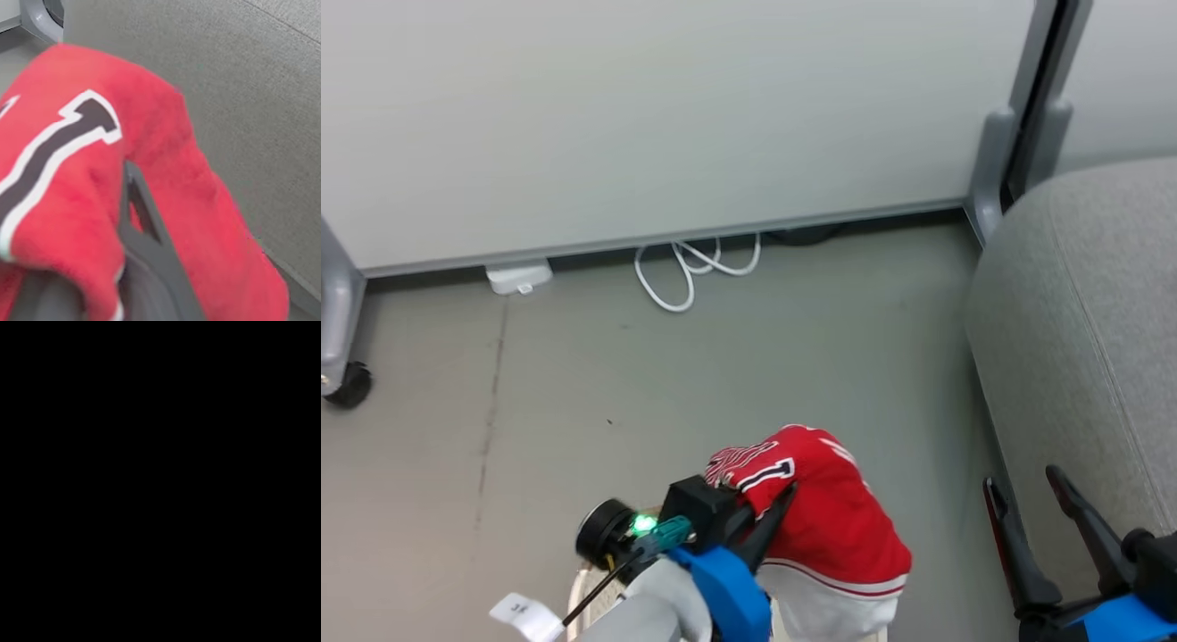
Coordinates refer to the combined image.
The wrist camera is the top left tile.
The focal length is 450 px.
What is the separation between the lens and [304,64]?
38.1cm

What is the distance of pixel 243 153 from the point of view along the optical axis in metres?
0.447

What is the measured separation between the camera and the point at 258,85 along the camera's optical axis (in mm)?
407

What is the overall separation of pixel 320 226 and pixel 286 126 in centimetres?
9.7

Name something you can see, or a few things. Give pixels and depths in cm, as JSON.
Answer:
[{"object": "garment", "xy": [44, 195], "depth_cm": 7.0}]

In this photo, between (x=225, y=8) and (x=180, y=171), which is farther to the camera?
(x=225, y=8)

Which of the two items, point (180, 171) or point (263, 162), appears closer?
point (180, 171)

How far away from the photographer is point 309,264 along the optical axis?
1.464 feet

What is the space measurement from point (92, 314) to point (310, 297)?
0.463 meters

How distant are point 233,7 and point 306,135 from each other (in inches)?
5.29

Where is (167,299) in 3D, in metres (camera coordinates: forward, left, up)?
(0.067, -0.001, -0.020)

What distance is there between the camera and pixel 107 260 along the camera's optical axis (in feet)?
0.229

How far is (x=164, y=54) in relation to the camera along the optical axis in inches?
18.52

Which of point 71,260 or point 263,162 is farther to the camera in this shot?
point 263,162

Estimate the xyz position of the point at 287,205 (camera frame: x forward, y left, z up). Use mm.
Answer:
(434, -119, -42)

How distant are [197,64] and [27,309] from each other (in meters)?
0.402

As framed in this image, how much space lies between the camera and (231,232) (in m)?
0.135

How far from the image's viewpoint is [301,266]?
0.456 meters
